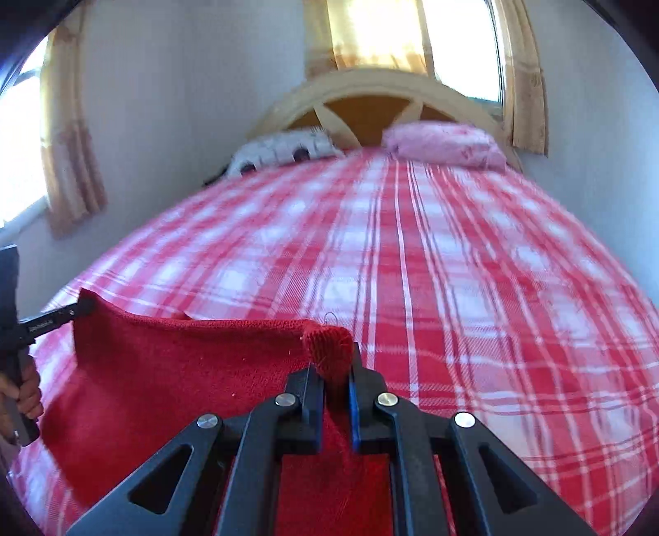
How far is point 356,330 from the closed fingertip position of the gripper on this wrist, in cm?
14.0

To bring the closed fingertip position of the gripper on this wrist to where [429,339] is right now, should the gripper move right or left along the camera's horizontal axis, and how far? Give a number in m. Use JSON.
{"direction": "right", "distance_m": 0.101}

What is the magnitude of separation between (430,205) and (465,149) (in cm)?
64.9

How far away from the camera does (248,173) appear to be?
1.128 metres

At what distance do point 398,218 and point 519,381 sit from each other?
387mm

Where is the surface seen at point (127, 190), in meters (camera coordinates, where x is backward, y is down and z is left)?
(-1.156, -0.597, 1.320)

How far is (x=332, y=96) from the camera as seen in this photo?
1265 millimetres

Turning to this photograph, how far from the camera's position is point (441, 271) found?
33.5cm

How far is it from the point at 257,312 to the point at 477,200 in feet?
1.982

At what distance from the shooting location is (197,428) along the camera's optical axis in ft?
0.187

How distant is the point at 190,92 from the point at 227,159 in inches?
29.20

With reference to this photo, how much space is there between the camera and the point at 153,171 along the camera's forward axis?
132.6cm

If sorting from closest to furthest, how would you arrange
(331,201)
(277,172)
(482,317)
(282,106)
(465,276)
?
1. (482,317)
2. (465,276)
3. (331,201)
4. (277,172)
5. (282,106)

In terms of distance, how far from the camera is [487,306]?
268 millimetres

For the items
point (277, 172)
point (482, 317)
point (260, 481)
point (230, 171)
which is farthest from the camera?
point (230, 171)

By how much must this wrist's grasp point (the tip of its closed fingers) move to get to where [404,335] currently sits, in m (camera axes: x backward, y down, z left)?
(-0.123, 0.018, -0.076)

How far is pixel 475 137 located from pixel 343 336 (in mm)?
1313

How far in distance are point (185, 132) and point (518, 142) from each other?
237.2 centimetres

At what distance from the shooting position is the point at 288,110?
138.8cm

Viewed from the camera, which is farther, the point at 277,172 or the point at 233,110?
the point at 233,110

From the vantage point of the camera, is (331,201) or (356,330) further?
(331,201)

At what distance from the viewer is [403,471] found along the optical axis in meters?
0.045

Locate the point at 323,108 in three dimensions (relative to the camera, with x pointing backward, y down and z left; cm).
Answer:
(-133.1, -110.8, 4.6)

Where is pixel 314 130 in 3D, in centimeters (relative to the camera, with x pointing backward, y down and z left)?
(-119.3, -82.7, 8.8)

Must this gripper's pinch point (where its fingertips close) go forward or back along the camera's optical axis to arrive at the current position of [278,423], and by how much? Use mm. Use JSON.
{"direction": "back", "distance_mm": 65}

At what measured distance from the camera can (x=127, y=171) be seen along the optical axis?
3.672 feet
